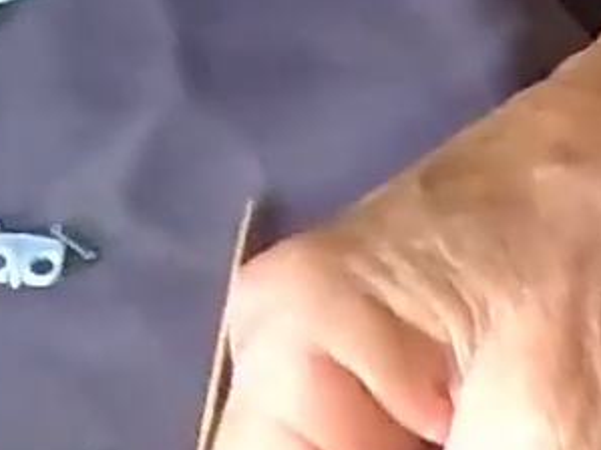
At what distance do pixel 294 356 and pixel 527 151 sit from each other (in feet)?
0.154

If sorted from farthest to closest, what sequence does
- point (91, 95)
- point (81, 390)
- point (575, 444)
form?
point (91, 95), point (81, 390), point (575, 444)

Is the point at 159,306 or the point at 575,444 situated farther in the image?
the point at 159,306

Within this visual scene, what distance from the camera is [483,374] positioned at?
0.184m

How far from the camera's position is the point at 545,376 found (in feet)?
0.587

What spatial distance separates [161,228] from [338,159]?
4.3cm

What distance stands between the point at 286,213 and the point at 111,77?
5.3 centimetres

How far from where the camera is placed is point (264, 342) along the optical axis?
18.7 centimetres

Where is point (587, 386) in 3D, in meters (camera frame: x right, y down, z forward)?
(0.040, 0.022, 0.179)

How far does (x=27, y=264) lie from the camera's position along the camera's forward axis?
28.3 centimetres

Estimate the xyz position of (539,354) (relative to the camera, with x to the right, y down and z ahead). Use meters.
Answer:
(0.033, 0.018, 0.180)

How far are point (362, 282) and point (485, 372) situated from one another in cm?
2.2

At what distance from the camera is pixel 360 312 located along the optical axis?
0.602 feet

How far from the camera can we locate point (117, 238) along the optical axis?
0.941 feet

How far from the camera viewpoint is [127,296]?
0.925 ft

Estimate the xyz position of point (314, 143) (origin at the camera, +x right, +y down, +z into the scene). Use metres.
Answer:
(0.003, -0.019, 0.295)

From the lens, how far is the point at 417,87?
300 millimetres

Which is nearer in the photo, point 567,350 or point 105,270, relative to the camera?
point 567,350

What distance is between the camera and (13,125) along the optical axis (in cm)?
29.7

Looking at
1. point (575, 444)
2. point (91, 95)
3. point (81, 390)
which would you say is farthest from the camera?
point (91, 95)

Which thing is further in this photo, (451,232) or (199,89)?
(199,89)

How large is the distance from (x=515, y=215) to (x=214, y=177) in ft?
0.389
